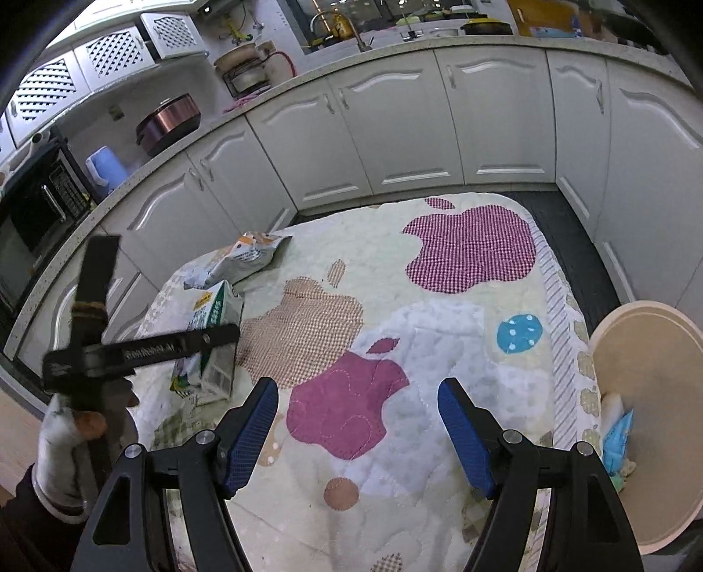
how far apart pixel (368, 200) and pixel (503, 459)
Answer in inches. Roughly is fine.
~55 inches.
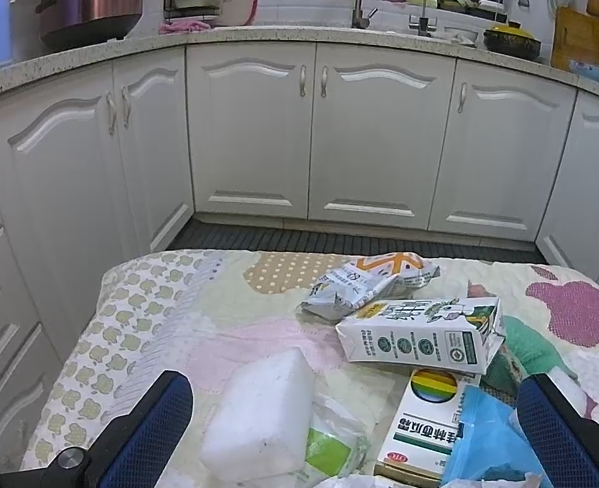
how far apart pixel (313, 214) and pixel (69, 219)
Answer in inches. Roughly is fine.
~36 inches.
